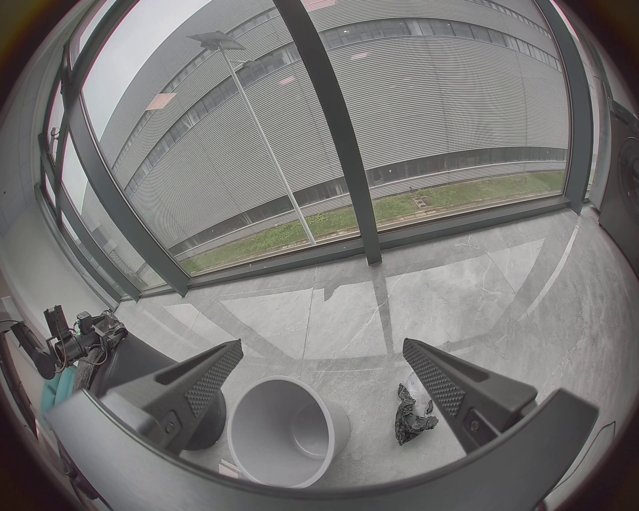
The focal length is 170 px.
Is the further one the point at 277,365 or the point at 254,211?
the point at 254,211

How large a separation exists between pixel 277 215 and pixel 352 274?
433 millimetres

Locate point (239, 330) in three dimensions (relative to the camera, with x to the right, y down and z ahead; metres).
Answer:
(-0.359, 0.344, 0.727)

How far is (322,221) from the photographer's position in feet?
2.58

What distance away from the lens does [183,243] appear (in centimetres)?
95.9

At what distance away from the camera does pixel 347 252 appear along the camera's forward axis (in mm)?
787

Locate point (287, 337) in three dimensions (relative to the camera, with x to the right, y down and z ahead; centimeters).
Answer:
(-11.5, 31.2, 62.7)

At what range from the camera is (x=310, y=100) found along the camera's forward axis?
469mm

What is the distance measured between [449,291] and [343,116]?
0.65 m

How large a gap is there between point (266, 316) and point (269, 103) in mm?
857

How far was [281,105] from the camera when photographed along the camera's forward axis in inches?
19.05

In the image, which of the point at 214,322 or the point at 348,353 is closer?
the point at 348,353

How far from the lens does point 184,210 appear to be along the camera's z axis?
79.9 centimetres

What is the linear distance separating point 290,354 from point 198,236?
841 mm

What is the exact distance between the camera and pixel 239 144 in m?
0.58

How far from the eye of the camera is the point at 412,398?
0.30 metres

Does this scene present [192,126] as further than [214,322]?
No

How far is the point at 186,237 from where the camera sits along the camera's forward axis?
0.92 meters

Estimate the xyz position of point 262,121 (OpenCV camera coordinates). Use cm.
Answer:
(-20.0, -49.9, 52.4)

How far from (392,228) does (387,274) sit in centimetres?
21.9

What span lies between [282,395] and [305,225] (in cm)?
66.3
